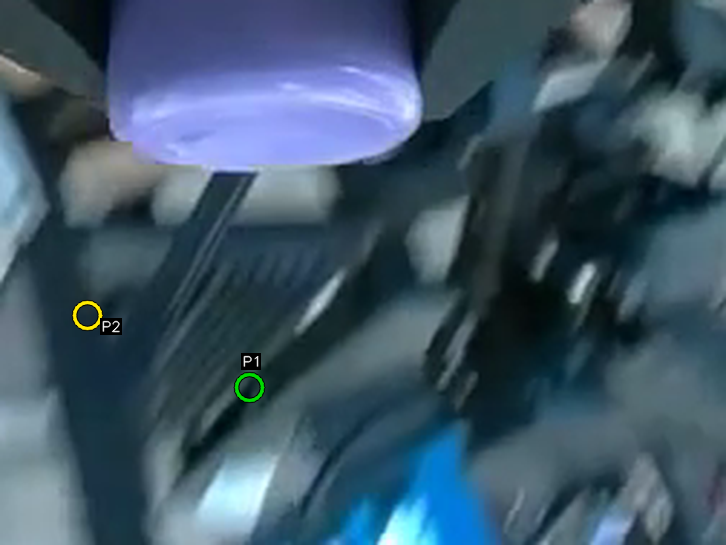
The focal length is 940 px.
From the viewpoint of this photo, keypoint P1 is 108.4 cm away.
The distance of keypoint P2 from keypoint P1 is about 51.8 cm.
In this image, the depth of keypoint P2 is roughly 57.8 cm.
